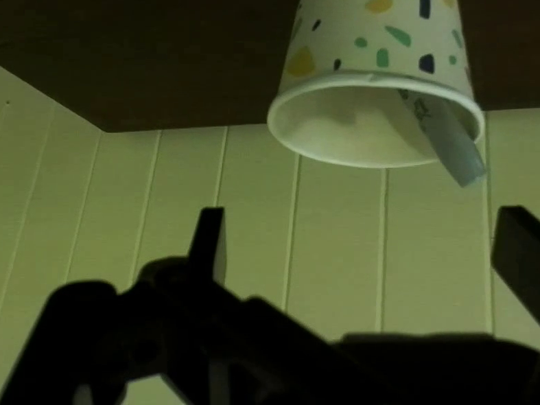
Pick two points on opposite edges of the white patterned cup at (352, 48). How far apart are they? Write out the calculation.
True size ≈ 7.1 cm
Endpoints: (288, 48), (466, 48)
Size in the image = 466 - 288 = 178 px
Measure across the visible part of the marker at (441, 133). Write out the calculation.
True size ≈ 1.4 cm
Endpoints: (429, 141), (459, 123)
Size in the image = sqrt((459 - 429)^2 + (141 - 123)^2) = 35 px
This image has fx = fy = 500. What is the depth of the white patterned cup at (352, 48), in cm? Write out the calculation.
Distance = focal length * true size / size in the image = 500 * 7.1 / 178 = 19.9 cm
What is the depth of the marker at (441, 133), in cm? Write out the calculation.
Distance = focal length * true size / size in the image = 500 * 1.4 / 35 = 20.0 cm
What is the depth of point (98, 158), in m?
0.58
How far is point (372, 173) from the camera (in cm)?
45.9
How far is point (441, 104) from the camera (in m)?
0.21
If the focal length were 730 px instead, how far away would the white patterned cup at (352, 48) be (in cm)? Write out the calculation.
Distance = focal length * true size / size in the image = 730 * 7.1 / 178 = 29.1 cm
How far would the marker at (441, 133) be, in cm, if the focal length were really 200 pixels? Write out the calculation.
Distance = focal length * true size / size in the image = 200 * 1.4 / 35 = 8.0 cm
